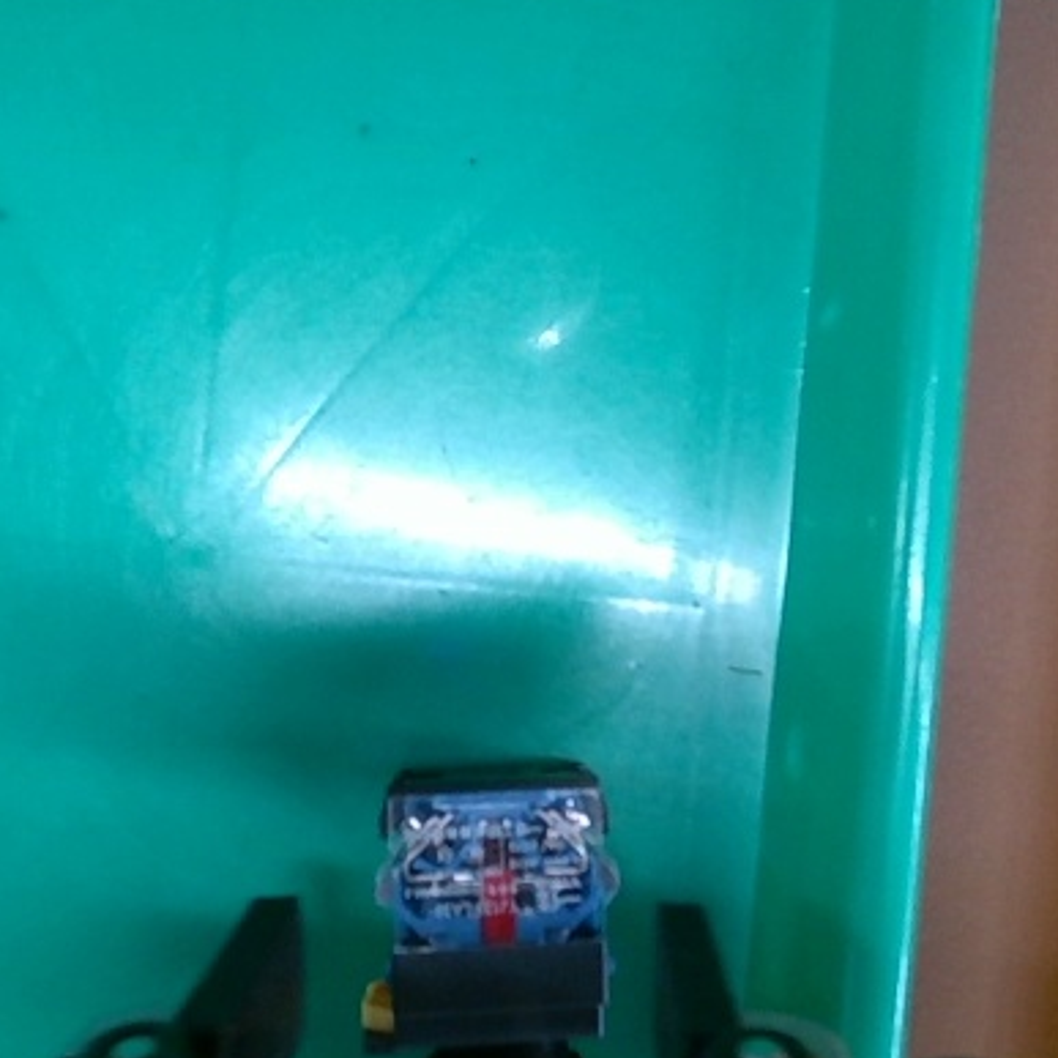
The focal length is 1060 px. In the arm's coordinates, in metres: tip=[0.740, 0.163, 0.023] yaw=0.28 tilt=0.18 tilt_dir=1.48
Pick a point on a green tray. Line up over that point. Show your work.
Green tray: pixel (263, 364)
Going straight down, the gripper lands at: (484, 960)
Gap right in the image ≈ -0.038 m
Gap up in the image ≈ 0.099 m
Image right, in the arm's axes = (cos(yaw), sin(yaw)) = (cos(0.28), sin(0.28)) = (0.961, 0.276)
Image up, in the arm's axes = (-sin(yaw), cos(yaw)) = (-0.276, 0.961)
Move = gap right × image right + gap up × image up = -0.038 × (0.961, 0.276) + 0.099 × (-0.276, 0.961) = (-0.064, 0.085) m
Target = tip + move = (0.740, 0.163) + (-0.064, 0.085) = (0.676, 0.248) m
Length of the move = √((-0.064)² + 0.085²) = 0.106 m
Lined up before the move (within 0.02 m)? 0.106 ≥ 0.02, so no
